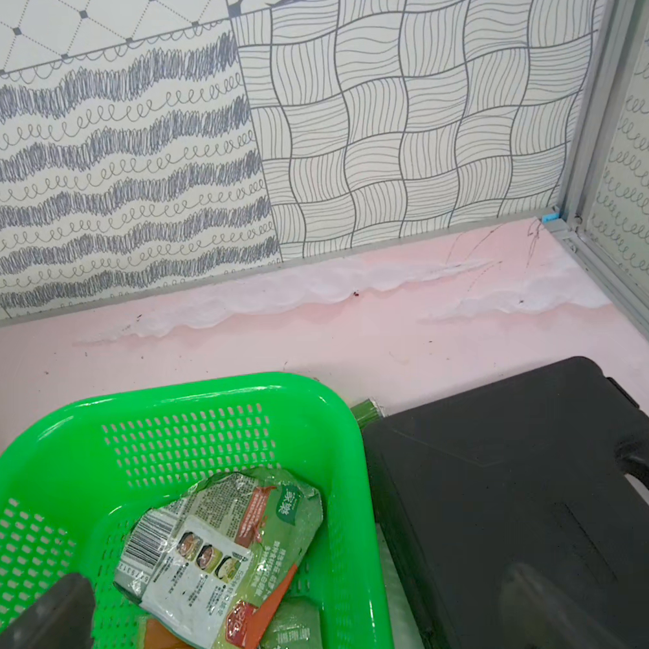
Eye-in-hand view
[request] Suppose the black case at pixel (506, 501) gets nudged to the right in the picture; would it end up more centred?
[reply] no
[request] To hold on to the part of the black case at pixel (506, 501) with a single half-width crop, which side should I cut away, right or left?
[reply] left
